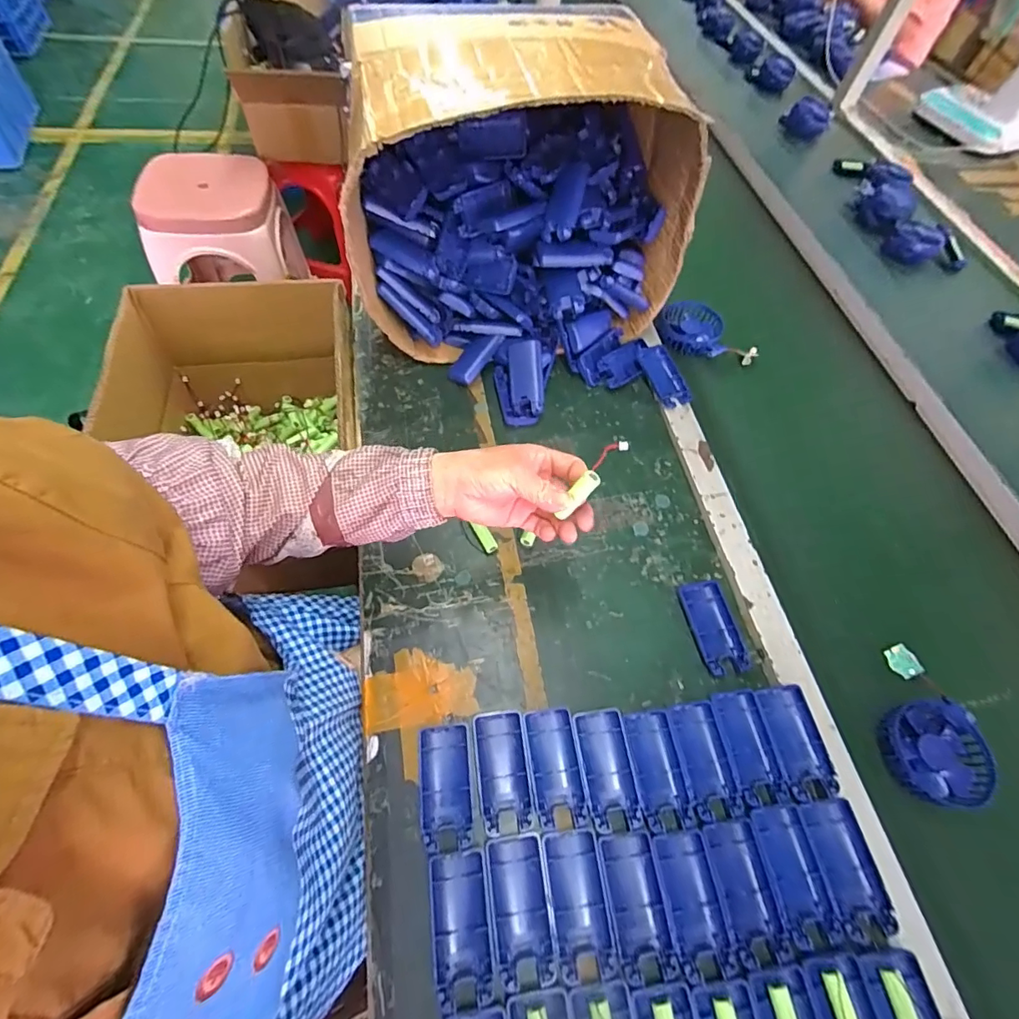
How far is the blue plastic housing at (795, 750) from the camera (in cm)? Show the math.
Edges: (773, 687), (818, 799)
Actual size ≈ 11.3 cm
Apparent size = sqrt((818 - 773)^2 + (799 - 687)^2) = 121 px
Focal length ≈ 490 px
Distance from the camera = focal length * actual size / apparent size = 490 * 11.3 / 121 = 45.8 cm
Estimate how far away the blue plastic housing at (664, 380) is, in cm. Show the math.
Edges: (645, 346), (679, 406)
Actual size ≈ 9.6 cm
Apparent size = sqrt((679 - 645)^2 + (406 - 346)^2) = 69 px
Distance from the camera = focal length * actual size / apparent size = 490 * 9.6 / 69 = 68.2 cm
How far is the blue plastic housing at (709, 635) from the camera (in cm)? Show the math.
Edges: (700, 581), (738, 674)
Actual size ≈ 10.3 cm
Apparent size = sqrt((738 - 700)^2 + (674 - 581)^2) = 100 px
Distance from the camera = focal length * actual size / apparent size = 490 * 10.3 / 100 = 50.5 cm
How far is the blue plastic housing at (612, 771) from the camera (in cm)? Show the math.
Edges: (594, 711), (620, 831)
Actual size ≈ 10.9 cm
Apparent size = sqrt((620 - 594)^2 + (831 - 711)^2) = 123 px
Distance from the camera = focal length * actual size / apparent size = 490 * 10.9 / 123 = 43.4 cm
